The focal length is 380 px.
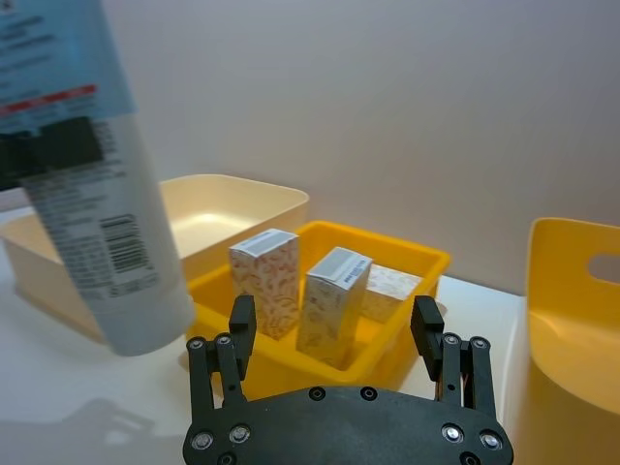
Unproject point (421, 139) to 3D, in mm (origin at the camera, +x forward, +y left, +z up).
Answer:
(485, -141, 118)

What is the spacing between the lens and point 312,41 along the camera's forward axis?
0.52 m

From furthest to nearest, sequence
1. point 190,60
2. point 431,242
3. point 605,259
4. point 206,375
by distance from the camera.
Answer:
point 190,60 > point 431,242 > point 605,259 > point 206,375

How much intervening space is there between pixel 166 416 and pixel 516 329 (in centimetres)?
35.8

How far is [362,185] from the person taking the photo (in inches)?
21.66

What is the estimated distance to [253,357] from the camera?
0.27 metres

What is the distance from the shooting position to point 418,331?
16.1cm

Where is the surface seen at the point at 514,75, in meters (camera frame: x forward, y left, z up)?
(0.412, -0.222, 0.172)

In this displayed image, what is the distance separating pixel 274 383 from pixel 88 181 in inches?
7.24

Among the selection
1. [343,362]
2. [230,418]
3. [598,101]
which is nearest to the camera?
[230,418]

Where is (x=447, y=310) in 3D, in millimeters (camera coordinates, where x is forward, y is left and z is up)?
(444, -158, -92)

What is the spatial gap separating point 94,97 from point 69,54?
16mm

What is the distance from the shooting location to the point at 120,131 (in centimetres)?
15.4

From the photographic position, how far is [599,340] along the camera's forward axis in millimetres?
399

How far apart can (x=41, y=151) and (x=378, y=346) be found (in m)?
0.23

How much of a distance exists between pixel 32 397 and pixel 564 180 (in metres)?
0.55

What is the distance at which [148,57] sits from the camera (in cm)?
70.2

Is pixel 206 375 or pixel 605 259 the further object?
pixel 605 259

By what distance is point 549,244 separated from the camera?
40.3 centimetres

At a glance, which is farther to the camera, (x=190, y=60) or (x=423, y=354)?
(x=190, y=60)

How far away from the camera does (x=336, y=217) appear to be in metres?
0.59

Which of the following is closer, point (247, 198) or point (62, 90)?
point (62, 90)

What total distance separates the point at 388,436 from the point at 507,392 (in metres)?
0.27
